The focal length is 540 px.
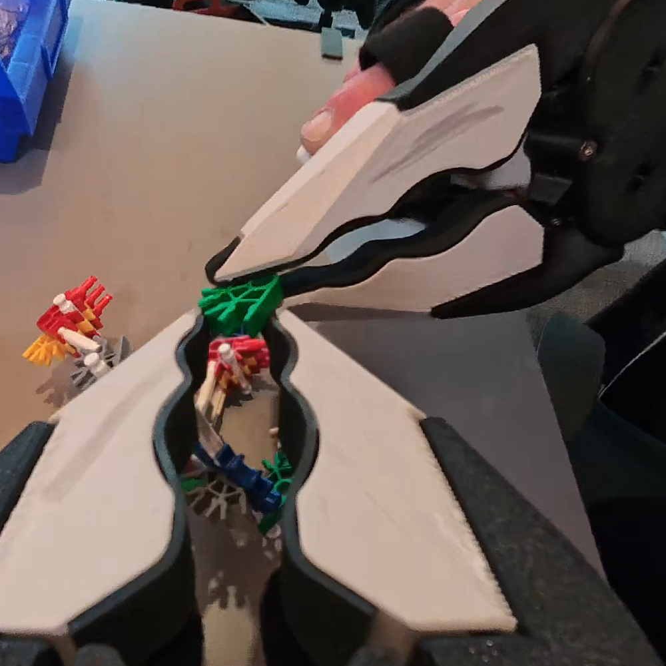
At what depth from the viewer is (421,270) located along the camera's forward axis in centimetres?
16.8

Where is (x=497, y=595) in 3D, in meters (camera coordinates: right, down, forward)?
(0.019, 0.033, 0.068)

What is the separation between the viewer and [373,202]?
15.2 cm

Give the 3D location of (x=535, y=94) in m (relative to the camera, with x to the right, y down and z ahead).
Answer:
(0.051, -0.063, 0.161)

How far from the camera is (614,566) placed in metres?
0.310

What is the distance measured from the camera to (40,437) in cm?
8.2

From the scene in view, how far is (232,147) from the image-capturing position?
1.298 ft

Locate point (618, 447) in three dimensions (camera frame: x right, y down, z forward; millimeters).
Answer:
(418, 181, 897)

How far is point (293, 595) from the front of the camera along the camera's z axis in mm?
71

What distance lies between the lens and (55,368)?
256 mm

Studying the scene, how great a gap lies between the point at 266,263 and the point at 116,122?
301mm

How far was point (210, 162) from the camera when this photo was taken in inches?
14.94

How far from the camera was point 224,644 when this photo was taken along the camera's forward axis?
209 mm
